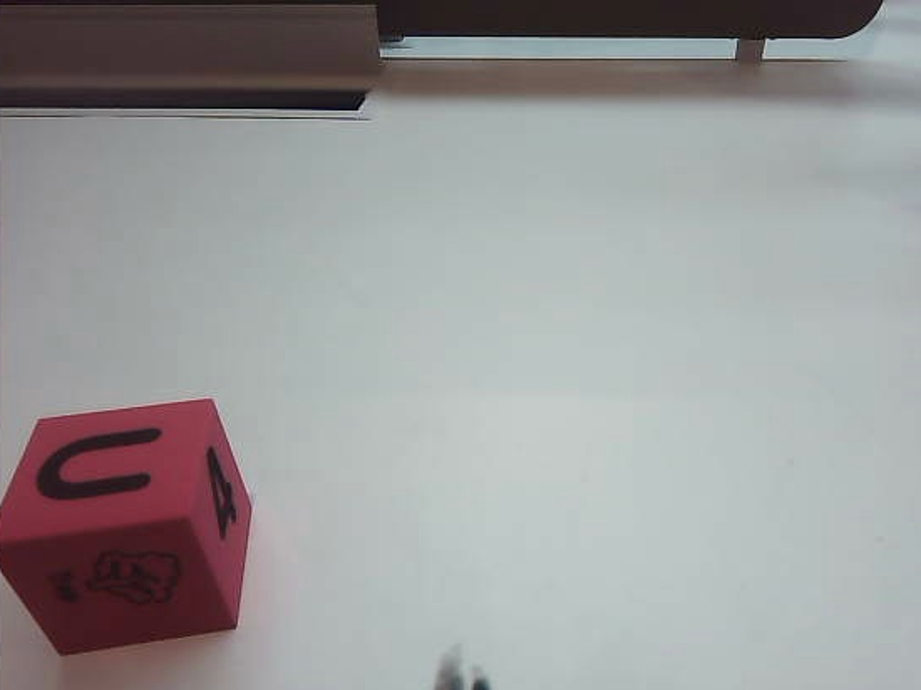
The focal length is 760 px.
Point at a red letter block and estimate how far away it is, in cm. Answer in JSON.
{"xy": [118, 536], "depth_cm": 20.0}
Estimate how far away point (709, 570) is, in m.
0.248
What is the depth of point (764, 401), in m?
0.315
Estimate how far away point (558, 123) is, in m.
0.571
